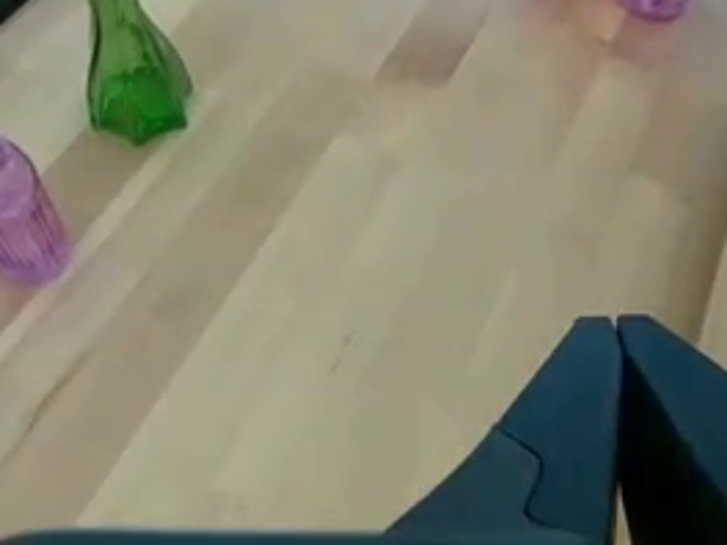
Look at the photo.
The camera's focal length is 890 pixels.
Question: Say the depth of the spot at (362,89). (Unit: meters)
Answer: It's roughly 0.618 m from the lens.

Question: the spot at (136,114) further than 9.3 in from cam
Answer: Yes.

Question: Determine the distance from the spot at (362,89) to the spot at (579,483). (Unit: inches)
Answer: Looks like 22.5 in.

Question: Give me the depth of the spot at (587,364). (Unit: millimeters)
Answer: It's about 88 mm away.

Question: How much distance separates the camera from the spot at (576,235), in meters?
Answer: The camera is 0.559 m from the spot at (576,235).

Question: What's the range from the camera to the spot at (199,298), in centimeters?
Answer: About 53.5 cm from the camera.

